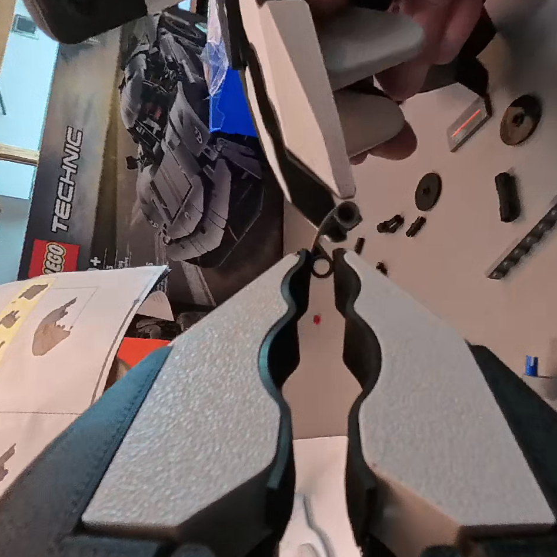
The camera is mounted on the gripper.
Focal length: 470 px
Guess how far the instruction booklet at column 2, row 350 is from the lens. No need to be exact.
15 inches.
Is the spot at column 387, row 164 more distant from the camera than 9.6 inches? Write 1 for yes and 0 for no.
1
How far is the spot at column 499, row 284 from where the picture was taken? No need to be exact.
9 inches.
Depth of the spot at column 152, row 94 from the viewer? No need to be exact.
23 inches.
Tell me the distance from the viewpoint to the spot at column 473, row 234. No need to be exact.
10 inches.
